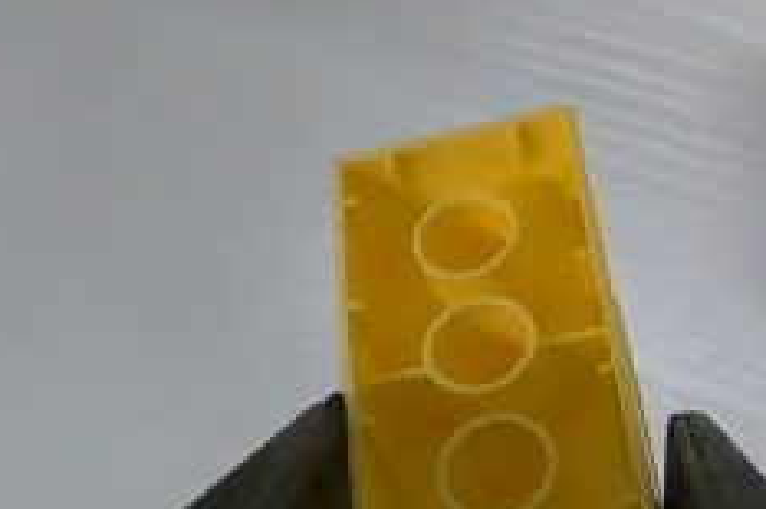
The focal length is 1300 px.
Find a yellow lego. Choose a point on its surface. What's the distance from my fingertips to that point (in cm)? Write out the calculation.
Where the fingertips would meet: pixel (510, 436), depth: about 14.9 cm
Yellow lego: pixel (501, 451), depth: about 13.3 cm
Ahead = object depth - fingertip depth = 13.3 - 14.9 = -1.6 cm
Right of the fingertips: about 0.0 cm
Down from the fingertips: about 0.0 cm
Total distance = sqrt(ahead^2 + right^2 + down^2) = sqrt((-1.6)^2 + 0.0^2 + 0.0^2) = 1.6 cm
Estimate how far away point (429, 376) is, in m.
0.14
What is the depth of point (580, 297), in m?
0.14
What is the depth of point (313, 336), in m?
0.31
